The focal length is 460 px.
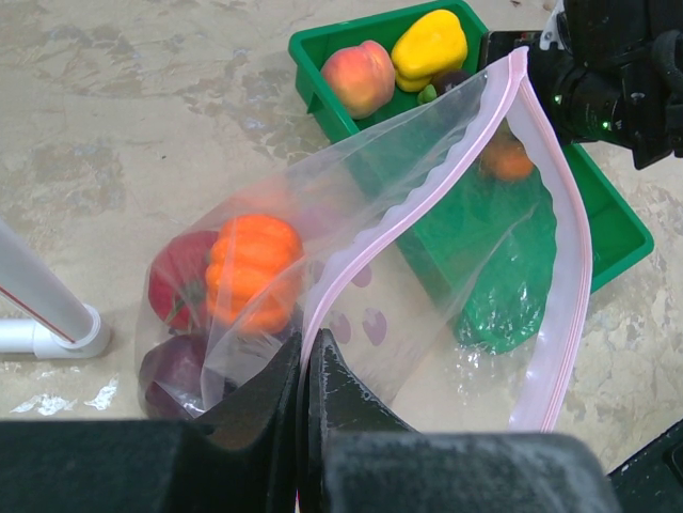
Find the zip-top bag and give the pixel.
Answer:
(390, 278)

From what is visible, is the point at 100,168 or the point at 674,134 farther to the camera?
the point at 100,168

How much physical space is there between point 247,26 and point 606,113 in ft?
1.335

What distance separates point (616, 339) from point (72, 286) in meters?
0.535

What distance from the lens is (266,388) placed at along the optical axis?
0.302 feet

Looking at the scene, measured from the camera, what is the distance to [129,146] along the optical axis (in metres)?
0.438

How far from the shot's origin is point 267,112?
0.495 m

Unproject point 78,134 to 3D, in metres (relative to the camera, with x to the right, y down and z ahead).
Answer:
(-0.250, -0.116, 0.430)

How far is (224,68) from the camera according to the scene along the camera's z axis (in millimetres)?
504

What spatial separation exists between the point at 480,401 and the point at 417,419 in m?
0.066

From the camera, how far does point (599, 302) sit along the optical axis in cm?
50.4

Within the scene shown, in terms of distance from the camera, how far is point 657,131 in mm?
308

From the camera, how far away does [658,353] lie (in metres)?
0.497

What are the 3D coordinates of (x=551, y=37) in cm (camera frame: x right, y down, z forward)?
(15.6, -16.2, 34.1)

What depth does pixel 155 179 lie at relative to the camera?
43.2 centimetres

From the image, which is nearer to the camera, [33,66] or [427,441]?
[427,441]

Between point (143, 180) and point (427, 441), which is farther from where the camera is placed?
point (143, 180)

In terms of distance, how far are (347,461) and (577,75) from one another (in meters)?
0.361
